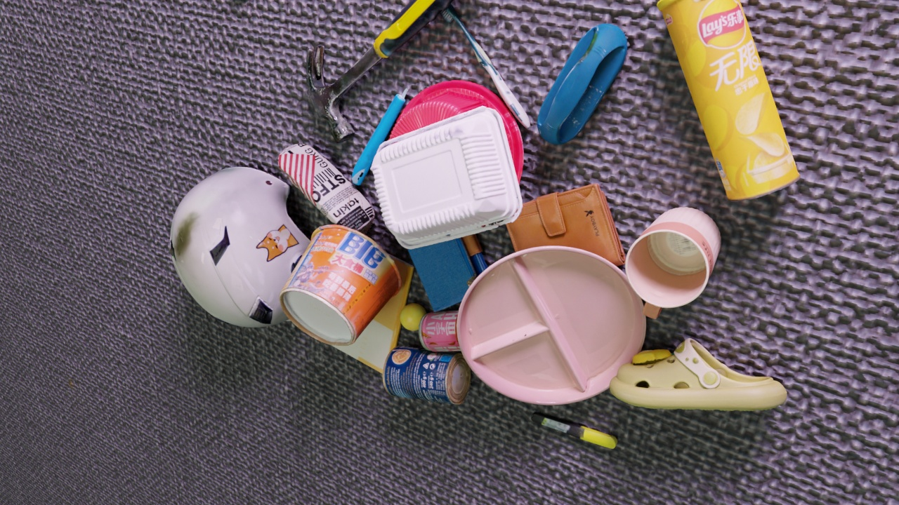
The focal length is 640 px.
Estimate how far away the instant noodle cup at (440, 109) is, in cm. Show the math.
Opposite edges: (395, 121), (523, 165)
True size across the line of sight ≈ 16.8 cm
Apparent size = √((523 − 395)² + (165 − 121)²) = 135 px
Distance = focal length × true size / apparent size = 640 × 16.8 / 135 = 79.6 cm
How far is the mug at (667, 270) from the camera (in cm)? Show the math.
Opposite edges: (627, 277), (720, 234)
True size across the line of sight ≈ 11.2 cm
Apparent size = √((720 − 627)² + (277 − 234)²) = 102 px
Distance = focal length × true size / apparent size = 640 × 11.2 / 102 = 70.3 cm
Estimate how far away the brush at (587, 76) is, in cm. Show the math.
Opposite edges: (616, 25), (546, 141)
True size across the line of sight ≈ 14.8 cm
Apparent size = √((616 − 546)² + (141 − 25)²) = 135 px
Distance = focal length × true size / apparent size = 640 × 14.8 / 135 = 70.2 cm
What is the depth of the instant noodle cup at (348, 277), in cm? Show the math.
Opposite edges: (373, 240), (298, 327)
True size across the line of sight ≈ 16.1 cm
Apparent size = √((373 − 298)² + (327 − 240)²) = 115 px
Distance = focal length × true size / apparent size = 640 × 16.1 / 115 = 89.6 cm
